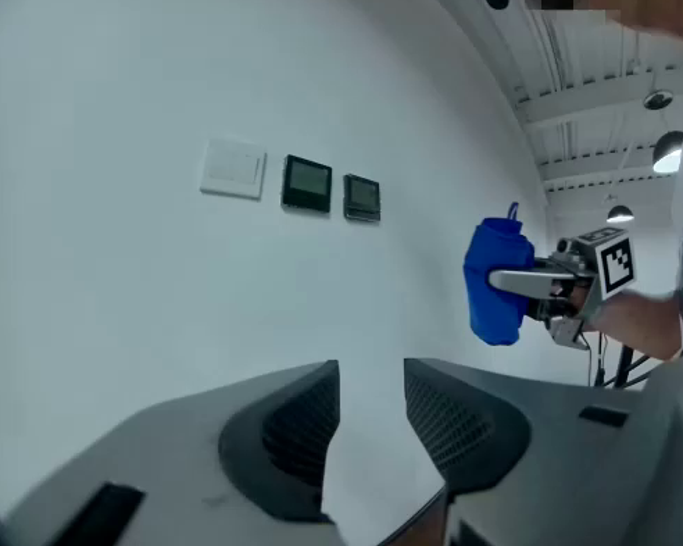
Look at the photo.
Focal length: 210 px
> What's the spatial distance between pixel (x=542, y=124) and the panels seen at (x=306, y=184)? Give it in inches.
Roughly 90.0 inches.
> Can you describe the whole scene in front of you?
I'm looking at a plain white wall with a light switch-like plate and two dark-framed units with screens mounted in a row. On the right, a person's arm is next to a gripper with a black-and-white square marker, which is holding a blue item. Behind that is a high white ceiling with beams and hanging lamps.
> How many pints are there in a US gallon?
Eight pints
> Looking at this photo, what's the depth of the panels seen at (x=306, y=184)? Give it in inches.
Roughly 13.1 inches.
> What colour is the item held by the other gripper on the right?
It is blue.
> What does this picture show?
It shows my gripper's open jaws facing a white wall with three small panels on it, while another gripper at the right holds a soft-looking item.
